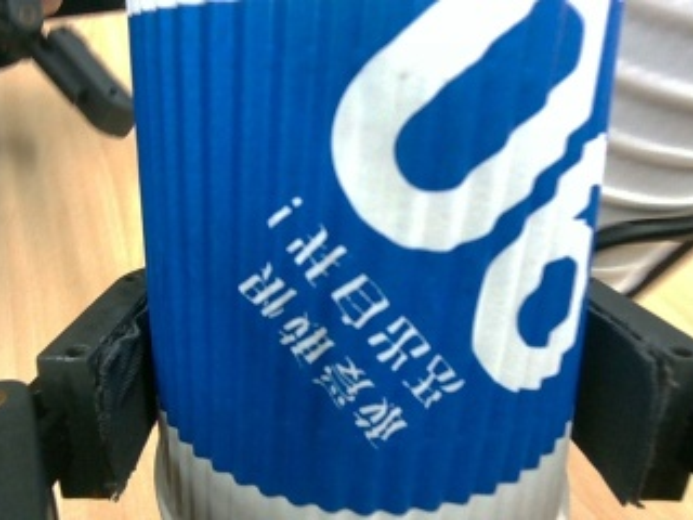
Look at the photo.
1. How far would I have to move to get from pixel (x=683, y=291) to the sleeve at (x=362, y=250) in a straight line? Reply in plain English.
The Euclidean distance from pixel (x=683, y=291) to the sleeve at (x=362, y=250) measures 31.2 centimeters.
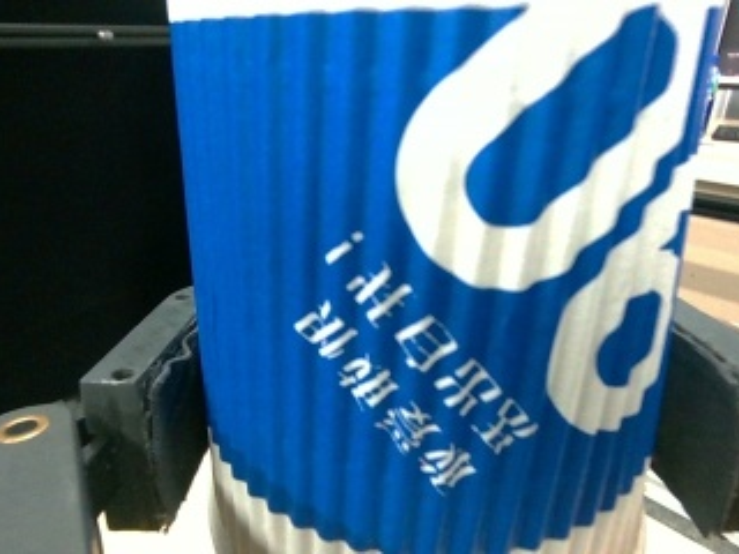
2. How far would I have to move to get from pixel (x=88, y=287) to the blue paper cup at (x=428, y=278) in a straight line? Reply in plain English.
The Euclidean distance from pixel (x=88, y=287) to the blue paper cup at (x=428, y=278) measures 145.4 centimeters.
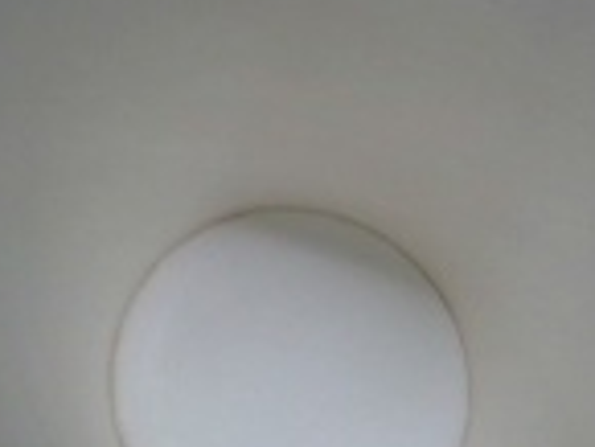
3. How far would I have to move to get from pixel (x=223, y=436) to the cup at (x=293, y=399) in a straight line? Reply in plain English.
The Euclidean distance from pixel (x=223, y=436) to the cup at (x=293, y=399) measures 1.3 centimeters.
